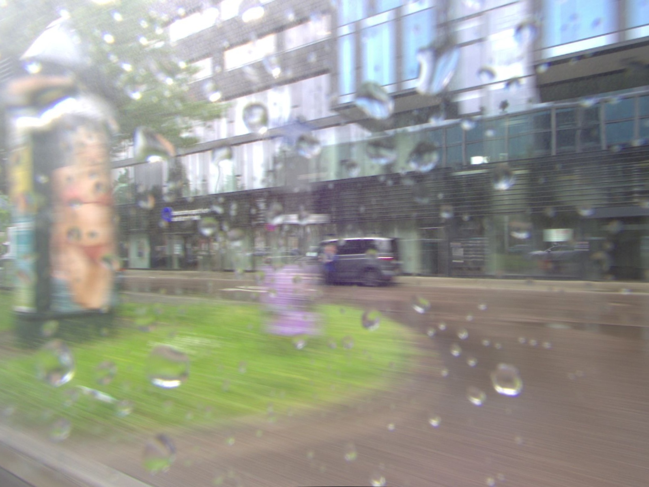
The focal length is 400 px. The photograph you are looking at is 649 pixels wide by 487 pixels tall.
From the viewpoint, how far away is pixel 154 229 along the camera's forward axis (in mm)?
30918

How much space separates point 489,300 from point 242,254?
18308mm

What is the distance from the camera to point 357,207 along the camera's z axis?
21.9 meters

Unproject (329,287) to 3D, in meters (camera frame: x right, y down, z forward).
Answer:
(0.23, 1.73, 16.06)

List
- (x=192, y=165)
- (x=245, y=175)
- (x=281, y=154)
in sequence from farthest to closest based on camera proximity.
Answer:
(x=192, y=165) > (x=245, y=175) > (x=281, y=154)

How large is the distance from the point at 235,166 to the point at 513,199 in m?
17.3

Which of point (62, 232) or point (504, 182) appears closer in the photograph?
point (62, 232)

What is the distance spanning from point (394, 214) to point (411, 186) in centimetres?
180

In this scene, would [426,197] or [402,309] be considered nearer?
[402,309]

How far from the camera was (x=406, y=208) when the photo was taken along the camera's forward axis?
20.3 m

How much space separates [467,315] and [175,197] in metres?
24.6

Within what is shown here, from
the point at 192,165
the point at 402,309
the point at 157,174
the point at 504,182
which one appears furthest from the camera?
the point at 157,174

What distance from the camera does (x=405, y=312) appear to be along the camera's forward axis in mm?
9728

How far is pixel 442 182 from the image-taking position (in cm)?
2277

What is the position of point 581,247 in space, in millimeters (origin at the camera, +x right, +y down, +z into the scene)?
(10493, 164, 15810)

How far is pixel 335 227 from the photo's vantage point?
893 inches

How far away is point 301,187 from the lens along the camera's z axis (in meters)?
5.33

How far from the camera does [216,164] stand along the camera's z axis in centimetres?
2757

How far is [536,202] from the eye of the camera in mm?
16404

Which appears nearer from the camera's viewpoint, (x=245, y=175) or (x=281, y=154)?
(x=281, y=154)

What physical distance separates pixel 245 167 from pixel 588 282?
1994 centimetres

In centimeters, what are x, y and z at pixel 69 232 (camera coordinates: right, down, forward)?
(-411, -17, 664)

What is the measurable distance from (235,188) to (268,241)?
445 cm
